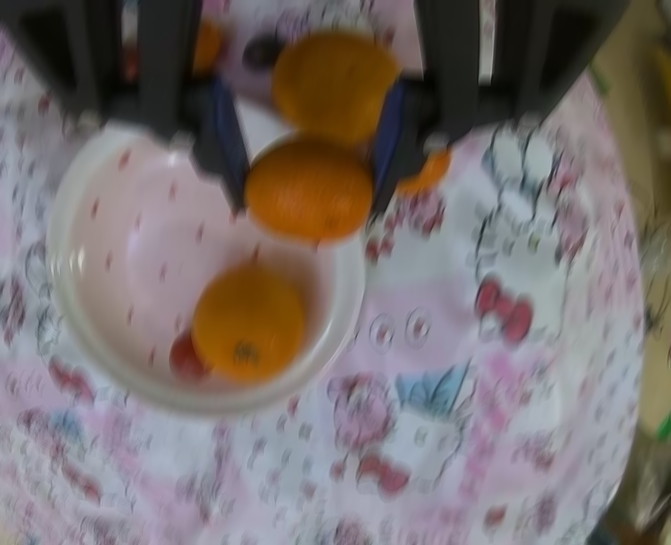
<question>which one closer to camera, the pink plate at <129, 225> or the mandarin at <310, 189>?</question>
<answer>The mandarin is closer.</answer>
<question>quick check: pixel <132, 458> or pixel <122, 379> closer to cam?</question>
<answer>Pixel <122, 379> is the nearer one.</answer>
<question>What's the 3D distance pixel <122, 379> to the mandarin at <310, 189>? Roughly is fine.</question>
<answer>About 0.19m.</answer>
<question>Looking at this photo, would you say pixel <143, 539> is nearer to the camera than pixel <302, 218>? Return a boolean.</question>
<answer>False</answer>
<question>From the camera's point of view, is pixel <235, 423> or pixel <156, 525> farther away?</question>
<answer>Pixel <156, 525> is farther.</answer>
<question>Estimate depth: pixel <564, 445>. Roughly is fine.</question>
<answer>It's about 0.21m away.</answer>
